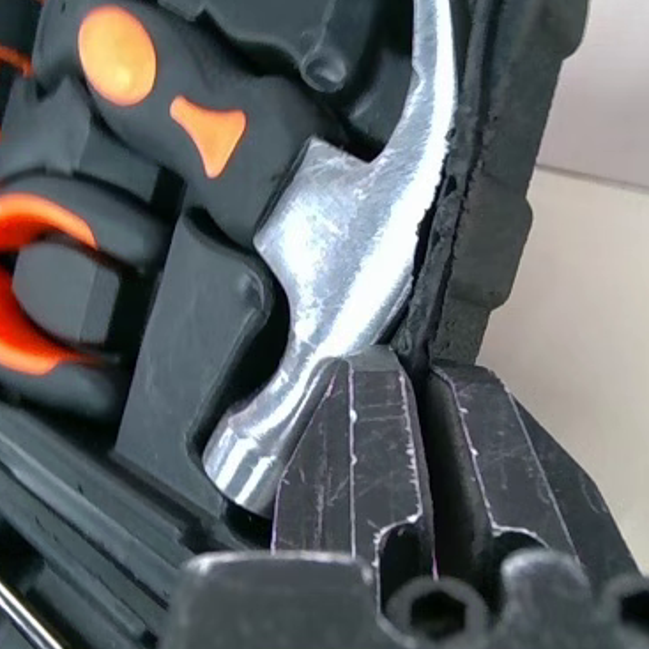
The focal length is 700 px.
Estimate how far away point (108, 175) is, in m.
0.159
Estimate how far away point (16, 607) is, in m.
0.143
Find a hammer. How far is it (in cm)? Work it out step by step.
Position in the image: (351, 269)
Opposite edges: (218, 487), (454, 28)
Size in the image = sqrt((454 - 218)**2 + (487 - 28)**2) = 516 px
Actual size ~ 8.4 cm
Depth = focal length * actual size / size in the image = 700 * 8.4 / 516 = 11.4 cm
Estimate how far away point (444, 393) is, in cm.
8.7
